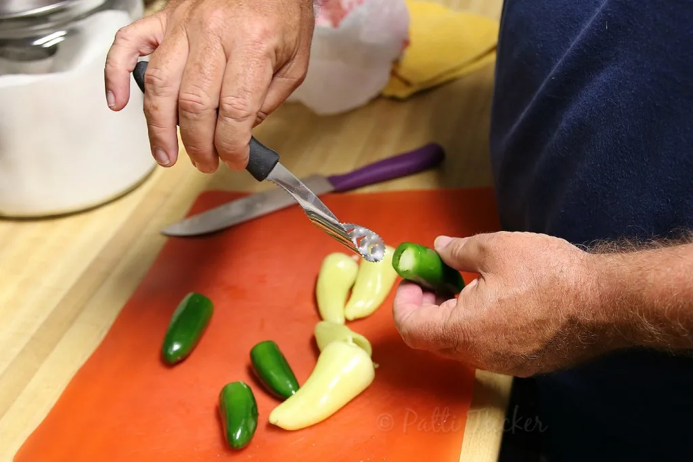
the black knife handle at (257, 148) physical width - 2.0 centimetres
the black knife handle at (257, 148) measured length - 10.8 centimetres
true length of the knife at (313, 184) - 23.6 centimetres
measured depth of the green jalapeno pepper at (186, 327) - 66.3 centimetres
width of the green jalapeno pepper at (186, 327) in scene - 2.4 centimetres
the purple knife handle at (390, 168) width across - 1.8 centimetres
